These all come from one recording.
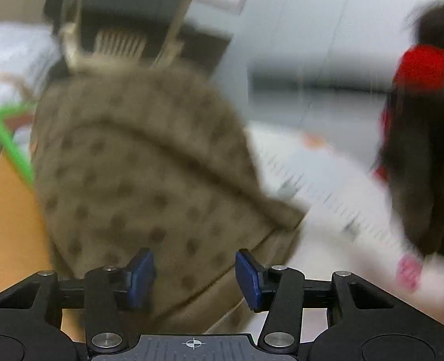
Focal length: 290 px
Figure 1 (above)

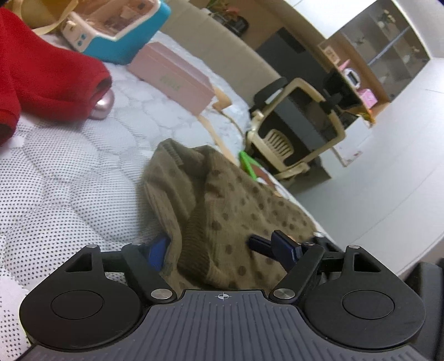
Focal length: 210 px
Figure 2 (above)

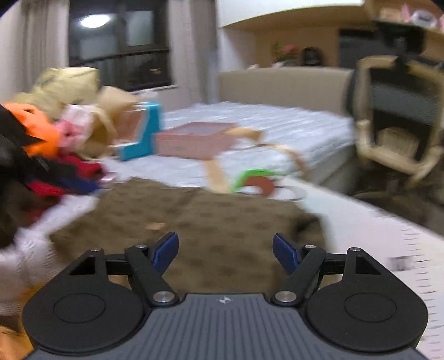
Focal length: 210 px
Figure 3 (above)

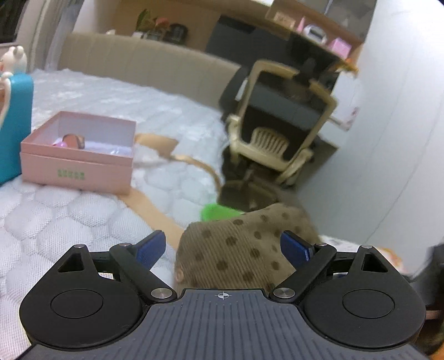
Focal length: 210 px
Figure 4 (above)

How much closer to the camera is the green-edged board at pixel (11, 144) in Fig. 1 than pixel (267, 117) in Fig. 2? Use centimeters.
95.1 cm

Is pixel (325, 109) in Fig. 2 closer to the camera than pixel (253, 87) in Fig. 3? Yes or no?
yes

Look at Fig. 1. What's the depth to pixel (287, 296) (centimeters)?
roughly 8.5 cm

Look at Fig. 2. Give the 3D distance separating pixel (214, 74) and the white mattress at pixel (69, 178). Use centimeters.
roughly 137.8 cm

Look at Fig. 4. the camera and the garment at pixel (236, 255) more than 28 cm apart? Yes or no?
no

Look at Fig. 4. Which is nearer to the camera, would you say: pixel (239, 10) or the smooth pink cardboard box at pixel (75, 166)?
the smooth pink cardboard box at pixel (75, 166)

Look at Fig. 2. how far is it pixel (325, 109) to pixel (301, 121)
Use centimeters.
roughly 18.3 cm

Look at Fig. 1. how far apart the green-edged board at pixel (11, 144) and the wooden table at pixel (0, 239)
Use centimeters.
roughly 13.1 cm

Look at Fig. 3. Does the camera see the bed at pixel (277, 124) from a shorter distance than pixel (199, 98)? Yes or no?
yes

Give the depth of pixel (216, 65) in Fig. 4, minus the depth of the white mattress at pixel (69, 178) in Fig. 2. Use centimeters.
101.6 cm

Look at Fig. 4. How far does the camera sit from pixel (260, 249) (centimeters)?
roughly 19.9 cm

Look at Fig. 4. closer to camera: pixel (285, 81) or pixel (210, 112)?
pixel (285, 81)

